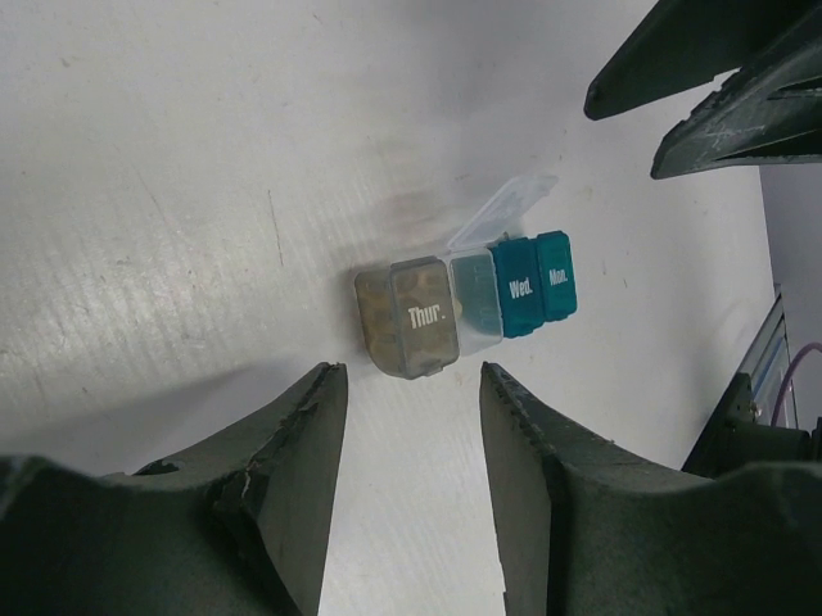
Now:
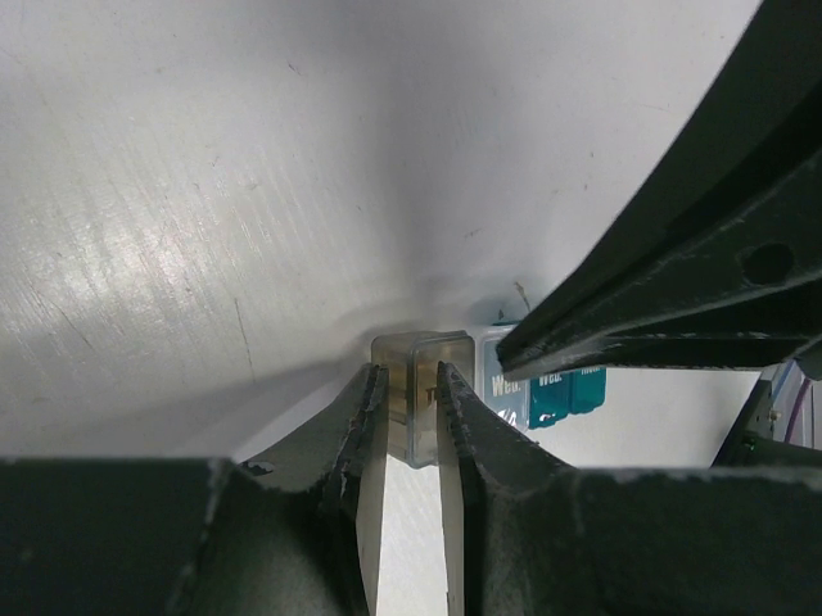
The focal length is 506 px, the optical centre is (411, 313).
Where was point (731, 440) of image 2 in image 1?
[714, 423]
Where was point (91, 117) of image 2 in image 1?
[167, 29]
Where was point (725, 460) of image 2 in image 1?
[708, 440]
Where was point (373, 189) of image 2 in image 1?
[379, 124]
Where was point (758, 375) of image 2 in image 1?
[736, 367]
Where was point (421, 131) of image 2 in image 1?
[418, 85]
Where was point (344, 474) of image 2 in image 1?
on the gripper
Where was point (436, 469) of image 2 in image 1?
[434, 378]
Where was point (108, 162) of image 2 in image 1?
[177, 64]
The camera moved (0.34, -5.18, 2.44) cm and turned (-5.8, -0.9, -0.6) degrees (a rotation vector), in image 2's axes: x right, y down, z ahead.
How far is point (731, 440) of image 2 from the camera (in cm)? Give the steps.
Same point in image 1: (714, 423)
Lens distortion: small
With the camera's turn undone = (714, 423) rotated by (5.8, 0.9, 0.6) degrees = (719, 374)
Disparity in y = 374 - 440 = -66 px
Pixels from centre = 374 - 313 = 61 px
Depth = (focal length × move down - pixels from centre × move ahead) / disparity = (506 × (-5.18) - 61 × 2.44) / (-66) = (-2621.08 - 148.84) / (-66) = -2769.92 / (-66) = 42.0 cm
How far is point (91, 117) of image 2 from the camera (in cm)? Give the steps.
Same point in image 1: (167, 29)
Lens distortion: small
With the camera's turn undone = (167, 29) rotated by (5.8, 0.9, 0.6) degrees = (165, -43)
Disparity in y = -43 - 117 = -160 px
Pixels from centre = -43 - 313 = -356 px
Depth = (focal length × move down - pixels from centre × move ahead) / disparity = (506 × (-5.18) - (-356) × 2.44) / (-160) = (-2621.08 - (-868.64)) / (-160) = -1752.44 / (-160) = 11.0 cm
